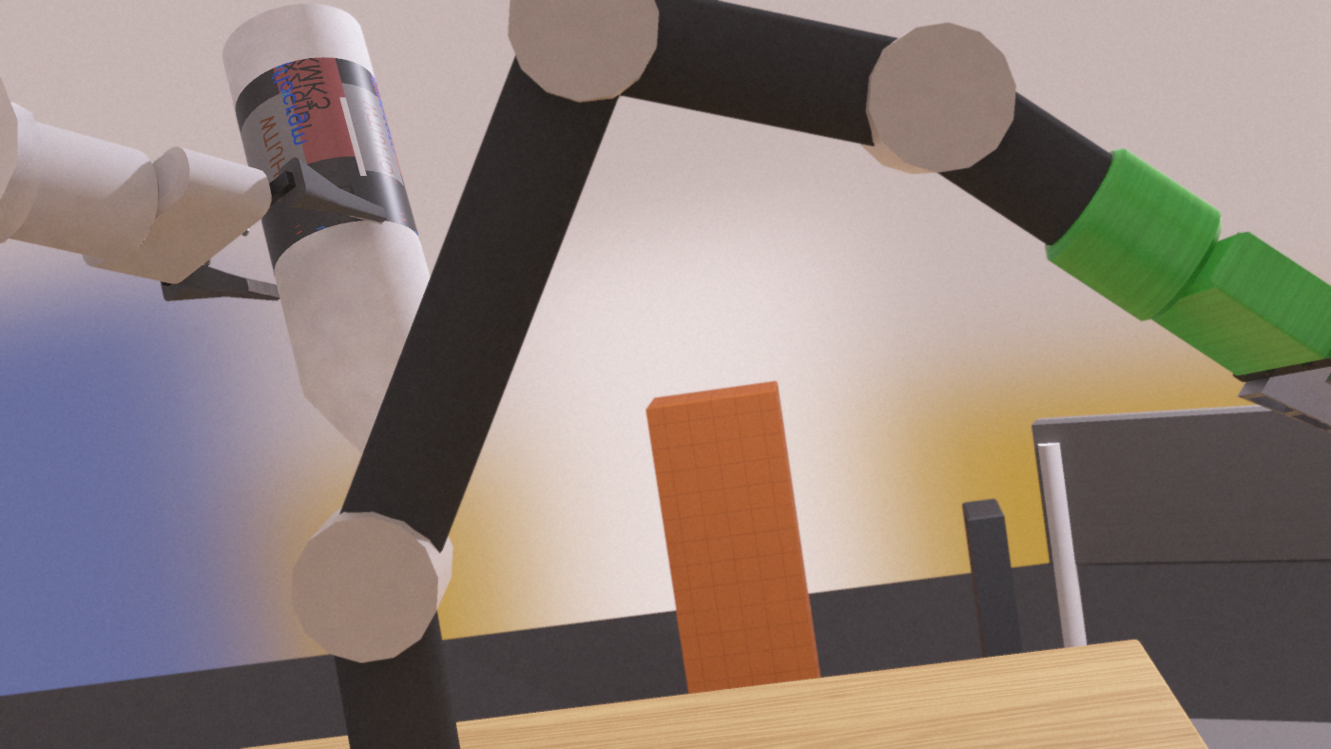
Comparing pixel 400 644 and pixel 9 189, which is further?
pixel 9 189

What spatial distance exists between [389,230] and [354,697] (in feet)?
1.376

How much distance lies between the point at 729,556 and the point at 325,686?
1.658 m

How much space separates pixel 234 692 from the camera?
511.6cm

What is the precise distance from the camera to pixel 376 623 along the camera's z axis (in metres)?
0.686

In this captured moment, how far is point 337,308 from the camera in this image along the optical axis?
1035 millimetres

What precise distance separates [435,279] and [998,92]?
22.1 cm

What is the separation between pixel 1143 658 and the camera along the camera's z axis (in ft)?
3.267

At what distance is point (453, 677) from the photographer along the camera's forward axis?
491.7 centimetres

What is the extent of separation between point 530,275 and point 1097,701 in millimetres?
416

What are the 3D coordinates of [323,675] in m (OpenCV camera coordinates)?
(-0.959, 0.844, 5.158)

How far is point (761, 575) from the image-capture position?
12.605 ft

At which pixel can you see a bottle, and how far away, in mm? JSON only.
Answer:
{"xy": [325, 255], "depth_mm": 1048}

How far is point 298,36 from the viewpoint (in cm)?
110.5

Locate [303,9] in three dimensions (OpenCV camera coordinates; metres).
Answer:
(-0.219, -0.221, 1.114)

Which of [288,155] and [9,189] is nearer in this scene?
[9,189]

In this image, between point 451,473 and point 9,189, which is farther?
point 9,189

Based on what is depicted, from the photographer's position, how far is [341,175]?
1068 mm
